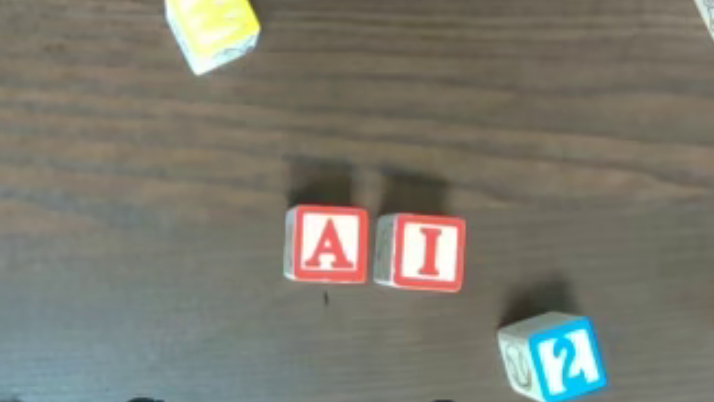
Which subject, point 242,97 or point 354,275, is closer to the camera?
point 354,275

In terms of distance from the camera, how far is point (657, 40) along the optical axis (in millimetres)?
362

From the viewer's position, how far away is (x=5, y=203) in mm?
286

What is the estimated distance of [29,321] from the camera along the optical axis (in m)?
0.286

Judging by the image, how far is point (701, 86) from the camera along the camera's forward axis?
36.6cm

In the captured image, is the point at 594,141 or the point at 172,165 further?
the point at 594,141

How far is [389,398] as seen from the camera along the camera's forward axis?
0.319m

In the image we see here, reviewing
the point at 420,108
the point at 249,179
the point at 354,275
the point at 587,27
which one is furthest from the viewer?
the point at 587,27

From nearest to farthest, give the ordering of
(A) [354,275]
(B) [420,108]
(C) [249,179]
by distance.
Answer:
(A) [354,275]
(C) [249,179]
(B) [420,108]

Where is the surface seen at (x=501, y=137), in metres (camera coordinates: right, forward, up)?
(0.066, 0.339, 0.030)

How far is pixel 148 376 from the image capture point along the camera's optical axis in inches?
11.64

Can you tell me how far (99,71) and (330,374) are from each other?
6.53 inches

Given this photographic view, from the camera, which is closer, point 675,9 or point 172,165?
point 172,165

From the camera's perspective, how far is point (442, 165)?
0.332m

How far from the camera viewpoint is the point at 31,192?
0.948ft

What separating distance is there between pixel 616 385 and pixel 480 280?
0.082 metres

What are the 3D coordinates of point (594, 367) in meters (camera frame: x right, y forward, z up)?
(0.098, 0.309, -0.069)

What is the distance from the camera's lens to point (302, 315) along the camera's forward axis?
0.313 metres

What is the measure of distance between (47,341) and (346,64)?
17.7cm

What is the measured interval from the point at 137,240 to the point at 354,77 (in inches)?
4.75

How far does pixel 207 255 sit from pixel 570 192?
6.73 inches

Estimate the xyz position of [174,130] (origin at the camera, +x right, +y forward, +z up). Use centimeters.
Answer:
(-8.0, 30.5, 3.1)

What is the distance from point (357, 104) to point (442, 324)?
0.106 meters
